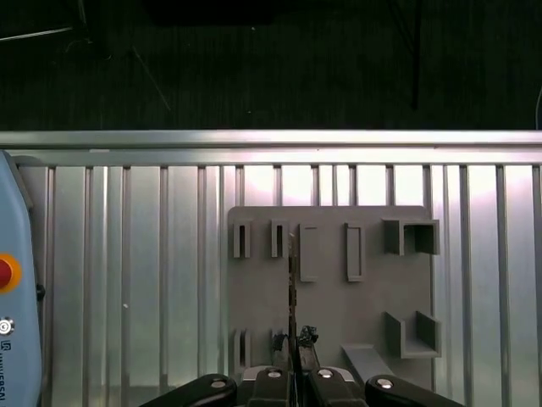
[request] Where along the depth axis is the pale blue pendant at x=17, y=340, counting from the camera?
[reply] approximately 30.6 centimeters
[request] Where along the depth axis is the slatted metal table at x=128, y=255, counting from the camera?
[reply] approximately 34.5 centimeters
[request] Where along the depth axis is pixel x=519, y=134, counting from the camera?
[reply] approximately 35.4 centimeters
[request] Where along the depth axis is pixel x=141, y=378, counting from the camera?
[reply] approximately 34.2 centimeters
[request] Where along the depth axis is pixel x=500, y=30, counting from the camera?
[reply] approximately 115.7 centimeters
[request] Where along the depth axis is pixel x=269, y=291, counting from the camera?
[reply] approximately 34.1 centimeters
